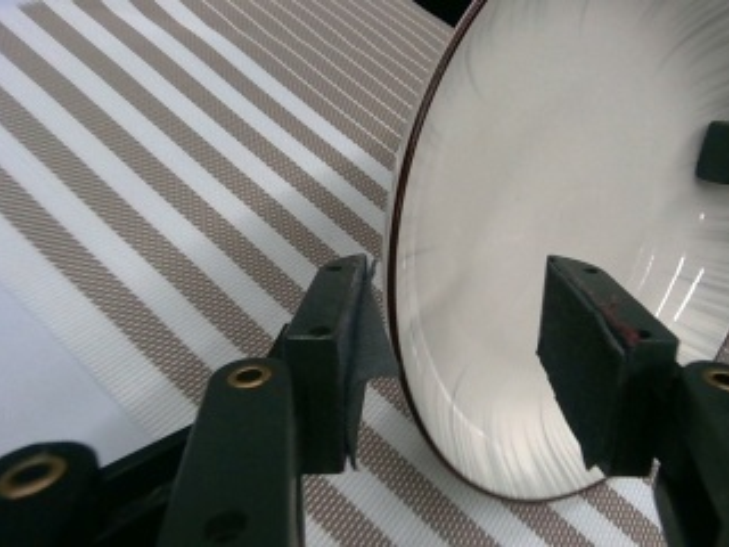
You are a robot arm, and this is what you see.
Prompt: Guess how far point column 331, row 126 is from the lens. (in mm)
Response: 247 mm

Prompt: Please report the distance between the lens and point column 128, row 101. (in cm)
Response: 22.3 cm

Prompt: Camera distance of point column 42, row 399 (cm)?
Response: 15.3 cm

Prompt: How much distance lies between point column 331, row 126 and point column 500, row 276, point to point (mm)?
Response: 129 mm

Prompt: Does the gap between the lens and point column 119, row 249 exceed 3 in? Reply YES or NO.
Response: YES

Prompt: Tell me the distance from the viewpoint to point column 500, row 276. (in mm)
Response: 161 mm

